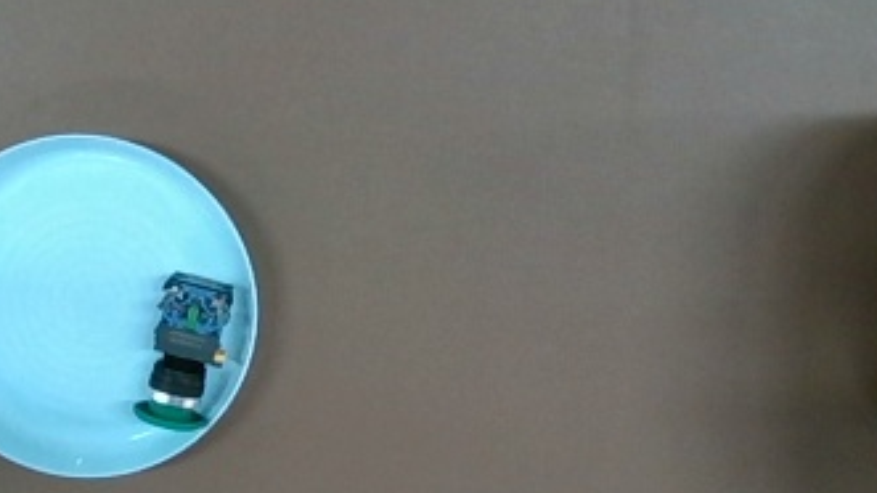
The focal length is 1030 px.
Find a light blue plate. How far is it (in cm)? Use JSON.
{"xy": [49, 253], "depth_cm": 55.4}
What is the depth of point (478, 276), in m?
0.554
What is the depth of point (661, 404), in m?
0.561
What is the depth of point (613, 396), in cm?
56.1
